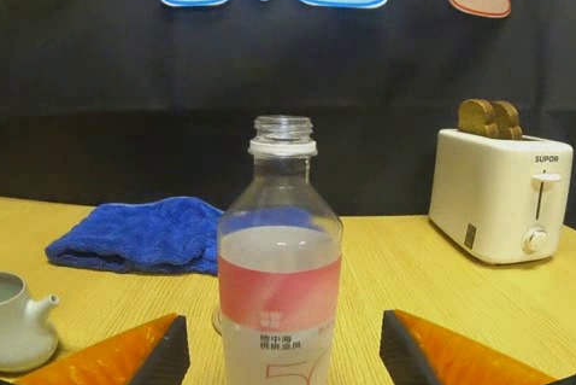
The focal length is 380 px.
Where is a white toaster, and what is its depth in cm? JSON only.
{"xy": [501, 176], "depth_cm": 37.7}
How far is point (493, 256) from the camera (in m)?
0.388
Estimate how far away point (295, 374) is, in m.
0.162
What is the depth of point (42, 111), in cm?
57.4
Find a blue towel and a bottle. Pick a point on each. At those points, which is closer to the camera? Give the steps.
Blue towel: at (153, 237), depth ≈ 41.5 cm
Bottle: at (276, 227), depth ≈ 15.3 cm
Compare the depths: 15.3 < 41.5
Closer: bottle
